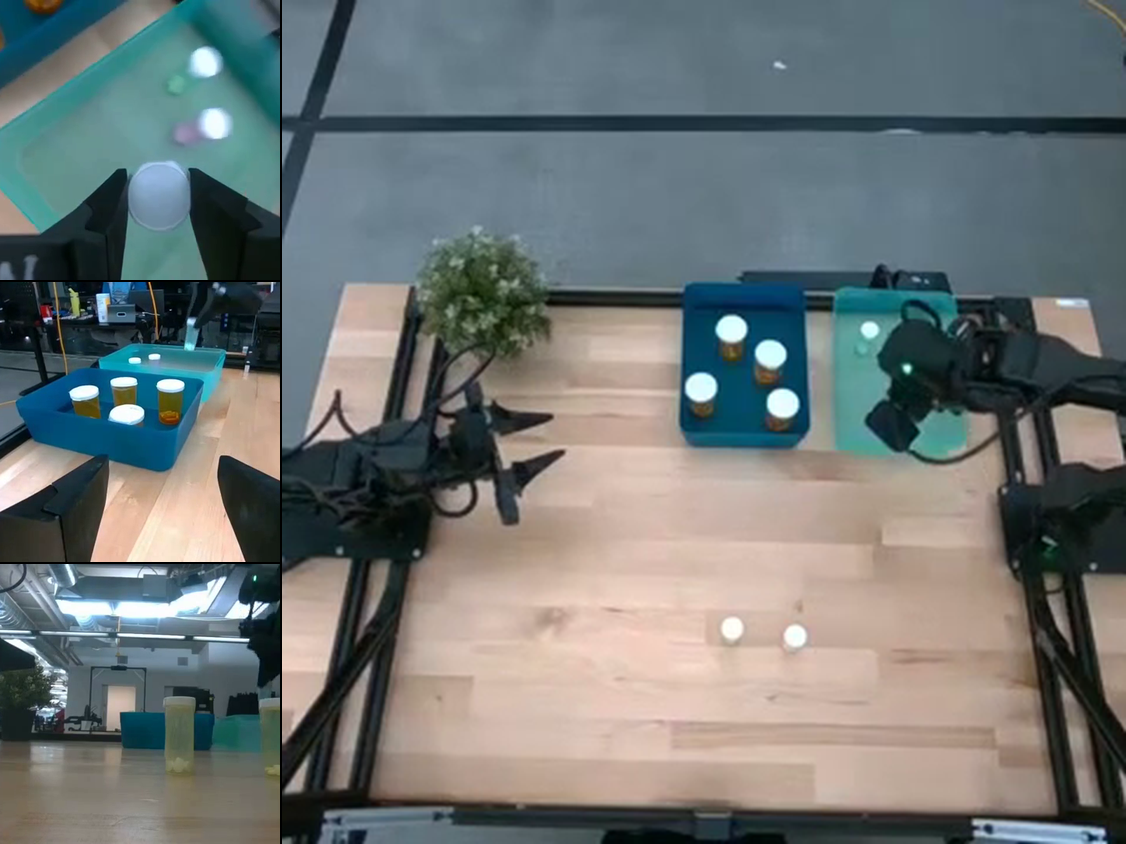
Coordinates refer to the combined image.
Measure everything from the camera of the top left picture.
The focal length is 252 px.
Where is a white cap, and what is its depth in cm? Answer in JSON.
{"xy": [157, 197], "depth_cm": 9.1}
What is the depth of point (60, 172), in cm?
22.2
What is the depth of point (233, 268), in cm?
6.9
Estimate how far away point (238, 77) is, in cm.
28.1
